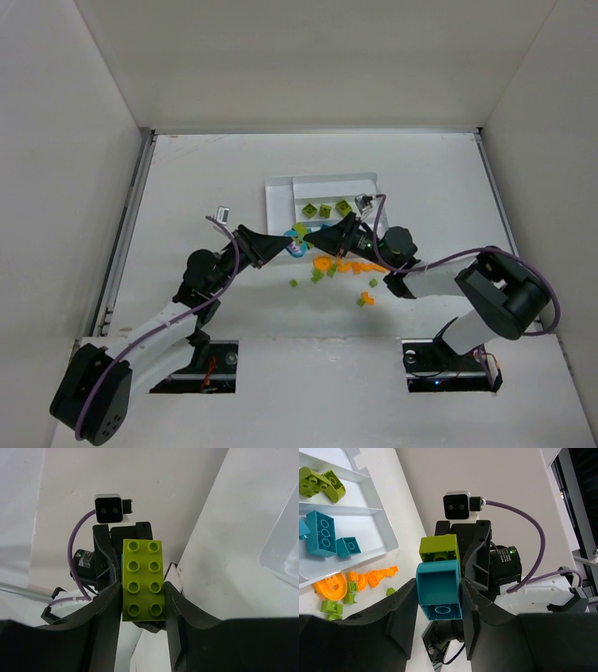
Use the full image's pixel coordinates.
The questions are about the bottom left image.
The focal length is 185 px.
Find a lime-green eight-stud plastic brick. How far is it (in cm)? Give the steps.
Location: (142, 581)
Edges: (142, 539), (143, 621)
Size in pixels = sqrt((143 - 142)^2 + (621 - 539)^2) = 82 px
Physical size: about 6.2 cm
Distance from the camera = focal length * physical size / size in pixels = 185 * 6.2 / 82 = 14.0 cm
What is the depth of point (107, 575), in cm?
24.3
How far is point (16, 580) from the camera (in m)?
0.760
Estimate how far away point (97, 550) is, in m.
0.262
